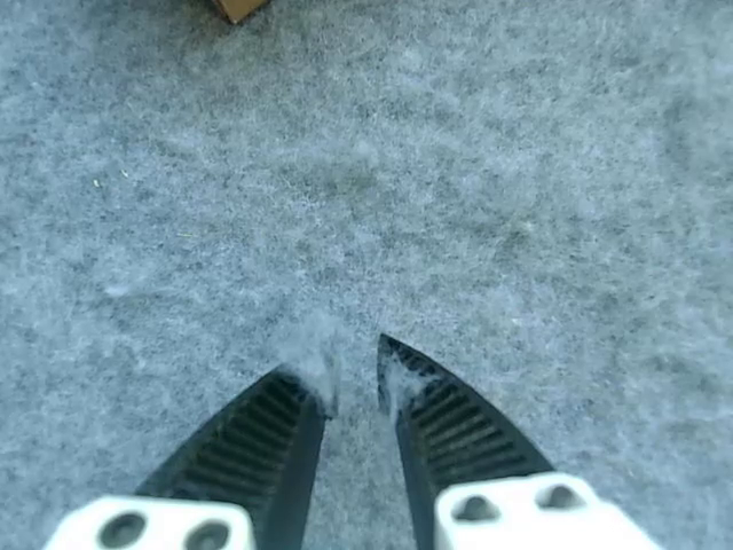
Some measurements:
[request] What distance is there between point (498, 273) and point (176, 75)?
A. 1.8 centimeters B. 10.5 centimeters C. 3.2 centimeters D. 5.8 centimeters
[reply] B.
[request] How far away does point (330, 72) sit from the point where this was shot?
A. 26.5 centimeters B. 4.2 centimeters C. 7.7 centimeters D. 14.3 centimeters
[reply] D.
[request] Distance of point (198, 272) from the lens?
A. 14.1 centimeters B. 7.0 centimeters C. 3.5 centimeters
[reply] A.
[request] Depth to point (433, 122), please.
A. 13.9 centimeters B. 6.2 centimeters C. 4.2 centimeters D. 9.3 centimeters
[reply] A.
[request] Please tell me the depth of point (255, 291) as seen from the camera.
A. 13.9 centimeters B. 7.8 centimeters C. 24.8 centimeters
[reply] A.
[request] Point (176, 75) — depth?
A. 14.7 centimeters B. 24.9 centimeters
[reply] A.
